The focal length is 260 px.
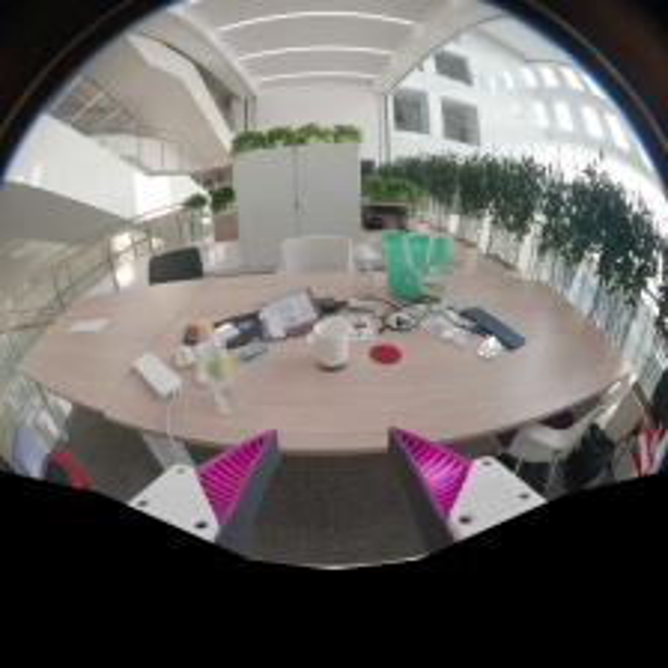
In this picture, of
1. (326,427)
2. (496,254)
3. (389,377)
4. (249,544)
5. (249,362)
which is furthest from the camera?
(496,254)

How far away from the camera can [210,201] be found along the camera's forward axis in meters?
2.920

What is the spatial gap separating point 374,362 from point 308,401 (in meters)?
0.214

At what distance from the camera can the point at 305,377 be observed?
25.61 inches

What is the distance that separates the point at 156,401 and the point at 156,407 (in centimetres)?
2.3

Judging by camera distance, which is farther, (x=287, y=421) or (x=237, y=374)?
(x=237, y=374)

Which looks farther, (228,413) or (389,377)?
(389,377)

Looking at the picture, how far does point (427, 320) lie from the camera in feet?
2.826

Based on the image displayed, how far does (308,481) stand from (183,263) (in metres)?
1.621

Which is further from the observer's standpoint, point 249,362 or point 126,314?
point 126,314

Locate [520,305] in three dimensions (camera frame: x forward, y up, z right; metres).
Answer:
(0.977, 0.124, 0.861)

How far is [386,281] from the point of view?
3.856 ft

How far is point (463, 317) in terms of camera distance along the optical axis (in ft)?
2.883

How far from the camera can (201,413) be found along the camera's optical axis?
53.8 centimetres

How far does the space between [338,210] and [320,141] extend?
0.977m

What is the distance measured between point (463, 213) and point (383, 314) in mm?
3708

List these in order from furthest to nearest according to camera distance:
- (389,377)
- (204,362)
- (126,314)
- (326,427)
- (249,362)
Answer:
(126,314)
(249,362)
(389,377)
(326,427)
(204,362)

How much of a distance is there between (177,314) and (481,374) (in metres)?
1.140

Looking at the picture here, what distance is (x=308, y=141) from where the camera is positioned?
260.3 centimetres

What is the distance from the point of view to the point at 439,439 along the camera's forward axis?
0.472 meters

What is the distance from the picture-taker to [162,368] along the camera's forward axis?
2.042ft

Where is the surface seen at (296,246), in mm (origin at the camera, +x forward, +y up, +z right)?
(1333, 461, -201)

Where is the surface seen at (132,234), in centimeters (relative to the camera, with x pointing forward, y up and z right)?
(355.2, 187.8, -385.1)
